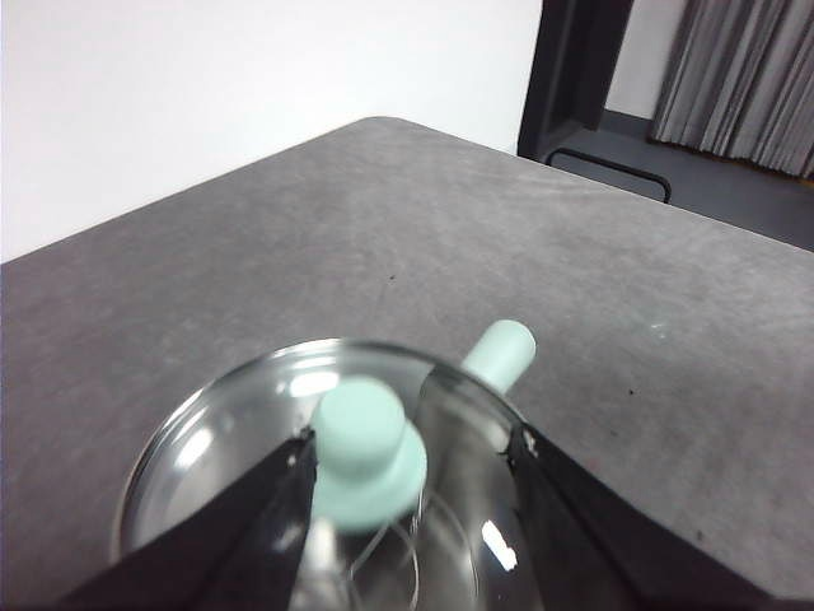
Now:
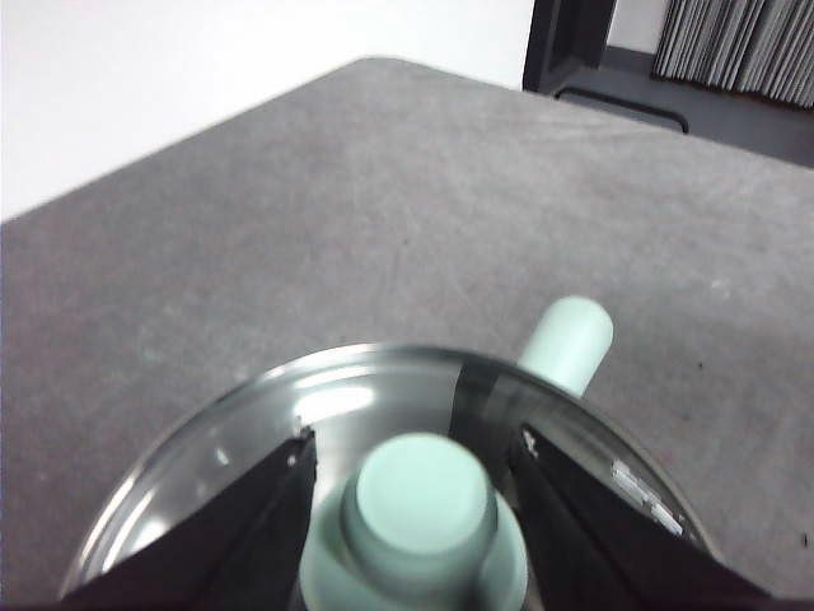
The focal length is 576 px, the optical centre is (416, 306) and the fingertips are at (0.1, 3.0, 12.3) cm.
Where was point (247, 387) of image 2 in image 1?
[250, 366]
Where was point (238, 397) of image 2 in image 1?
[242, 372]
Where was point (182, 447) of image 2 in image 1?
[197, 406]
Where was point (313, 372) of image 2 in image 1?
[303, 362]
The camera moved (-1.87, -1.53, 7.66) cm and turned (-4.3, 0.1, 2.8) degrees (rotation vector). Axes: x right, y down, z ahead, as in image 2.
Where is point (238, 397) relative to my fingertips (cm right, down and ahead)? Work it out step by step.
Match in image 1: (242, 372)
Lens distortion: small
With the camera's turn undone = (242, 372) rotated by (4.3, -0.1, -2.8) degrees = (244, 337)
Parallax in y = 337 - 397 = -60 px
Pixels from centre = 337 - 306 = 31 px
Depth = (focal length * move down - pixels from centre * move ahead) / parallax = (576 * (-1.53) - 31 * 7.66) / (-60) = (-881.28 - 237.46) / (-60) = -1118.74 / (-60) = 18.6 cm
Right of the camera = (x - centre x) * depth / focal length = (238 - 416) * 18.6 / 576 = -5.7 cm
Down from the camera = (y - centre y) * depth / focal length = (397 - 306) * 18.6 / 576 = 2.9 cm
Offset = (right, down, depth) - fingertips = (-5.7, 2.9, 18.6) - (0.1, 3.0, 12.3) = (-5.8, -0.1, 6.3) cm
Between the fingers? no
